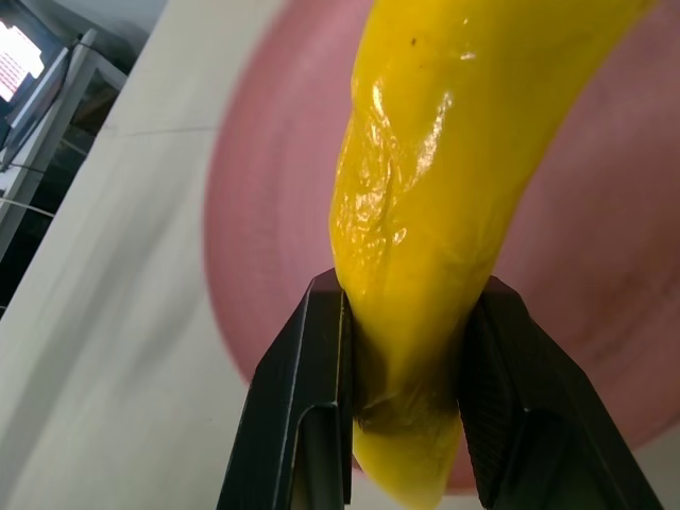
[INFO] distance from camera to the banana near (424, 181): 5.8 centimetres.
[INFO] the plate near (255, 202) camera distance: 19.1 centimetres.
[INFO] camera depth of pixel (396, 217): 6.1 centimetres.
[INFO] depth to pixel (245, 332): 17.2 centimetres.
